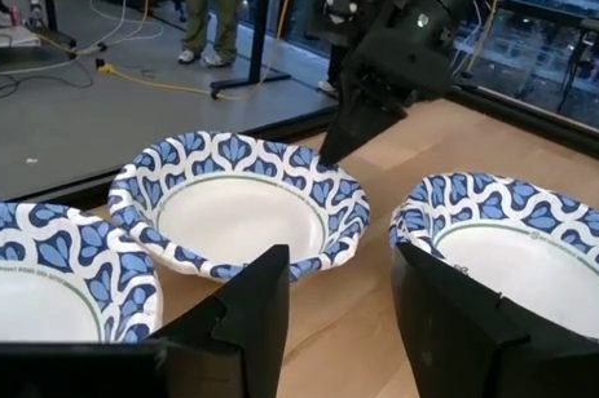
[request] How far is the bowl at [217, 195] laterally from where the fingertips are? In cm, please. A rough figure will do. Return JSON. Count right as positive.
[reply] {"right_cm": -8}
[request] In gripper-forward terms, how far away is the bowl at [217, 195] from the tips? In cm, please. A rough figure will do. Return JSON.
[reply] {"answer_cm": 24}
